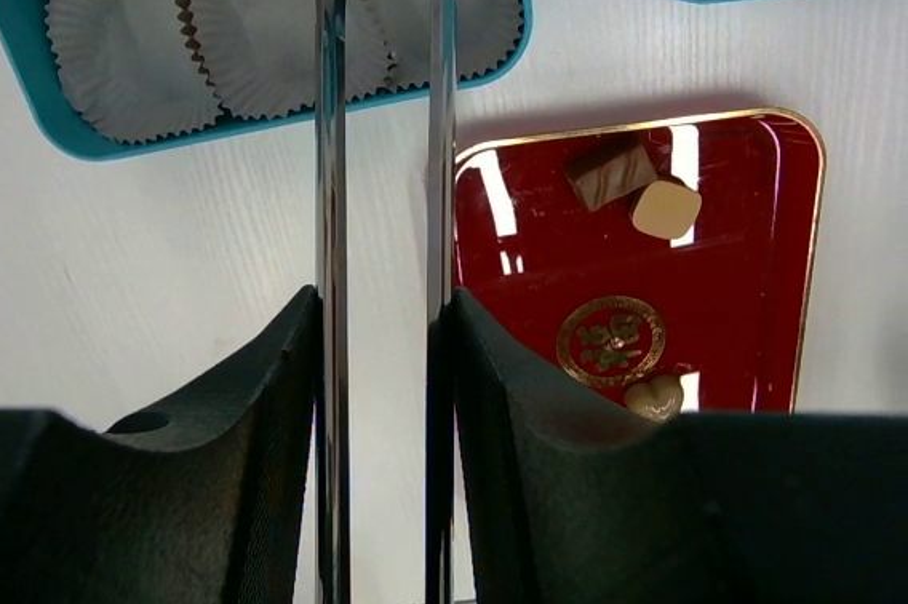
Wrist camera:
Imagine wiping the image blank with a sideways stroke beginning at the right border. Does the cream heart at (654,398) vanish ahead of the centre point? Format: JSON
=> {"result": "yes"}
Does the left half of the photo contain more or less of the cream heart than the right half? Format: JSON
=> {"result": "less"}
